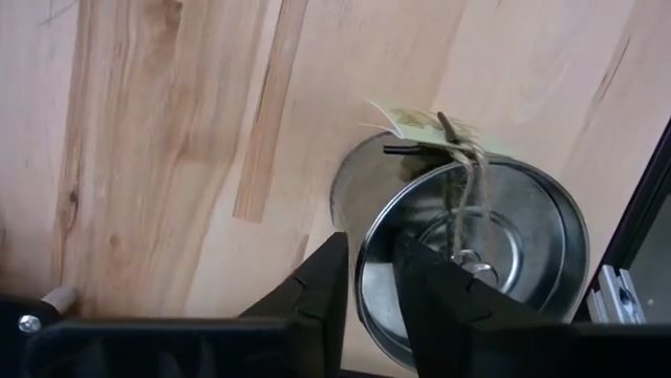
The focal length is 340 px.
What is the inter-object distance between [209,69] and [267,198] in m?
0.07

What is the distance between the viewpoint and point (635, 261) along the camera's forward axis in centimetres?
21.0

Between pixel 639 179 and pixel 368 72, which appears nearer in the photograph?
pixel 368 72

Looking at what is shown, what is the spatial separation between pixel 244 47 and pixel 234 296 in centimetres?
13.7

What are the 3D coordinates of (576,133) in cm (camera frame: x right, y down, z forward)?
(13.0, -3.2, 18.3)

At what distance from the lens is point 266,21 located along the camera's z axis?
6.10 inches

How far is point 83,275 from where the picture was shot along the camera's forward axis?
0.619 feet

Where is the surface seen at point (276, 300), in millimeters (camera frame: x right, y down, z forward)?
(-12, 20, 63)

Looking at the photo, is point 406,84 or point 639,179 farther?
point 639,179

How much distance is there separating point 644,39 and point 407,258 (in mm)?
187

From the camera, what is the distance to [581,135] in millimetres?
184

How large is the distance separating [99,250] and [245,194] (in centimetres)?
8.8

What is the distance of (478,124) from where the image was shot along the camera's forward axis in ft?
0.58

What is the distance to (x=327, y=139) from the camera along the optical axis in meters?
0.17

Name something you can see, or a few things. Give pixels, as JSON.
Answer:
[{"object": "silver holder", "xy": [507, 250]}]

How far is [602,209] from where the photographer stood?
200mm

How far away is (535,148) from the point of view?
0.18 meters
